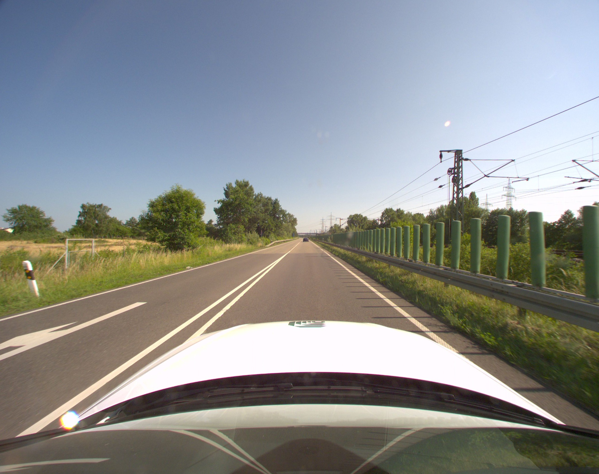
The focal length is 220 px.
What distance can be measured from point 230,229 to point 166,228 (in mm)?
11685

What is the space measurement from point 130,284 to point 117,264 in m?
3.51

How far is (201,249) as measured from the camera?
57.7 ft

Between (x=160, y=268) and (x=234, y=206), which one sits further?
(x=234, y=206)

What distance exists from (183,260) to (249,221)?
76.1ft

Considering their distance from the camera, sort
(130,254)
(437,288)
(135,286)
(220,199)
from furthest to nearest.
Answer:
(220,199)
(130,254)
(135,286)
(437,288)

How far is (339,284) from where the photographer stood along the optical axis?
720 cm

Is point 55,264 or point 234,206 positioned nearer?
point 55,264

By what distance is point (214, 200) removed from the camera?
31331 mm

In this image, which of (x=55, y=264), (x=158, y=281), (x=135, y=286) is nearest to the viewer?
(x=135, y=286)

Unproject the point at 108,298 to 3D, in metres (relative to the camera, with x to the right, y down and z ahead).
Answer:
(-5.12, 1.62, 5.88)

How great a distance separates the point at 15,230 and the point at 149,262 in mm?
88036

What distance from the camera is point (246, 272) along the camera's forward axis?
9977 mm

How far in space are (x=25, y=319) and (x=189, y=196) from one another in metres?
13.5

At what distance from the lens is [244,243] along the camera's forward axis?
3416cm

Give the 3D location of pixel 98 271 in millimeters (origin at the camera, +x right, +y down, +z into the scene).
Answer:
(-8659, 1486, 9454)

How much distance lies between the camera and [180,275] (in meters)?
9.32

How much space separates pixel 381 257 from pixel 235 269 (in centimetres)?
674

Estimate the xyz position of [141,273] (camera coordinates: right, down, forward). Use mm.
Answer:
(-7163, 1641, 9894)

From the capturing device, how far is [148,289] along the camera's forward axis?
22.5ft

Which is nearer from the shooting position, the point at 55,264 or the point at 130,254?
the point at 55,264

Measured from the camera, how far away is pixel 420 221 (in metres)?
74.1

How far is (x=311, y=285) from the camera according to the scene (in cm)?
704
